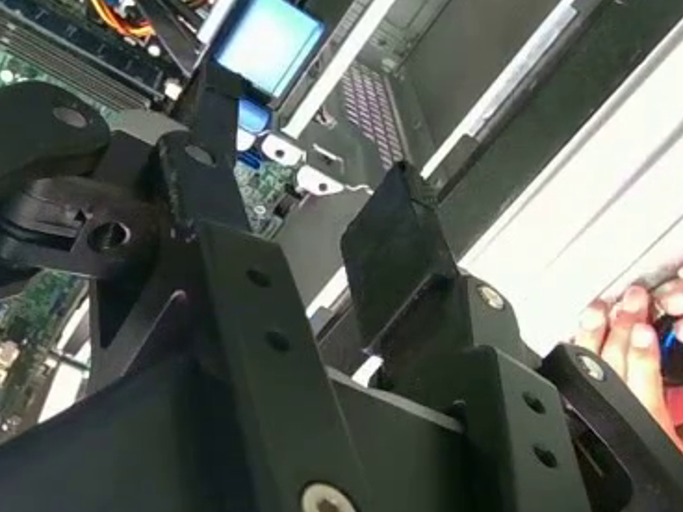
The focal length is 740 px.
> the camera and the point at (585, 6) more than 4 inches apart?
yep
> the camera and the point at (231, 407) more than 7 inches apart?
nope
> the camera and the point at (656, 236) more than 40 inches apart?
nope
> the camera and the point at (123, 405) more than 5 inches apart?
nope
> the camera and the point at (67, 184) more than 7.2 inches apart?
nope
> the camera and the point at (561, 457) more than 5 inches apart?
nope
